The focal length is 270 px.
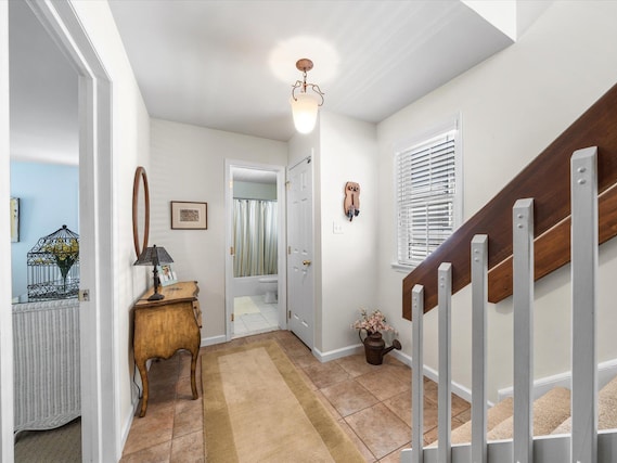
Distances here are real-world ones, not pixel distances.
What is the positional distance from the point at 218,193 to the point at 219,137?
2.11 feet

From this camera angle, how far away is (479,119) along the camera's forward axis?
6.10ft

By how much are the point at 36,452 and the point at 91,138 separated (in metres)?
1.74

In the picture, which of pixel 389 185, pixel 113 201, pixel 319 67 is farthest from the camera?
pixel 389 185

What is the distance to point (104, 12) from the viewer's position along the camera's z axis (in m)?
1.37

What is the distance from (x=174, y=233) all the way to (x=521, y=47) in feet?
10.5

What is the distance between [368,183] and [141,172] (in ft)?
6.71

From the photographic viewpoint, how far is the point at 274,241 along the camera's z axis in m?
5.62

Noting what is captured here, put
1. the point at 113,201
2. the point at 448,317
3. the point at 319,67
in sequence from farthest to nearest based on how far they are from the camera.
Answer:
the point at 319,67, the point at 113,201, the point at 448,317

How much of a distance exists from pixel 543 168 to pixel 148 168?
2.91 metres

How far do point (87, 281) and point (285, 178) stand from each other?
2397mm

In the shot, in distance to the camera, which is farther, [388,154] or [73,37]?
[388,154]

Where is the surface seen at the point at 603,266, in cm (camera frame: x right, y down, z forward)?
(144, 17, 128)

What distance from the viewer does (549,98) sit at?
1.50 meters

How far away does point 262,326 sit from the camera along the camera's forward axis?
3.51 meters

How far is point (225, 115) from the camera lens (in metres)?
2.69

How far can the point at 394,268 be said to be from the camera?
8.45ft

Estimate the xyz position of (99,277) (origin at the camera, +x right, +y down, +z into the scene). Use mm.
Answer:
(-1080, 236, 1395)

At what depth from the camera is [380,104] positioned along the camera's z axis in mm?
2444

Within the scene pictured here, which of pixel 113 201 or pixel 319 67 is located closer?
pixel 113 201

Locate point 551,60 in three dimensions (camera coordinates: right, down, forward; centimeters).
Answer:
(137, -97, 149)

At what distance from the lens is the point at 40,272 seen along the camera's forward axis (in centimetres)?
379

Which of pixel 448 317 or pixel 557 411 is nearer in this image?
pixel 448 317
